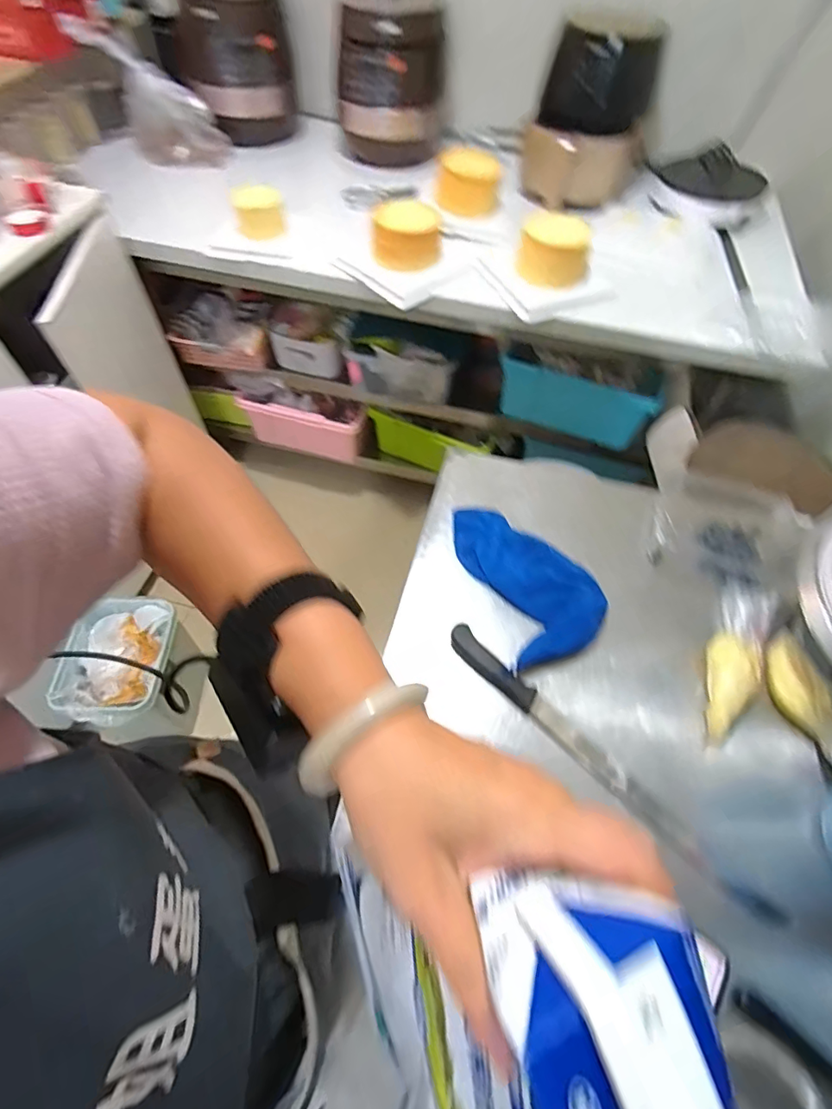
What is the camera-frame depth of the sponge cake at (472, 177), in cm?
114.9
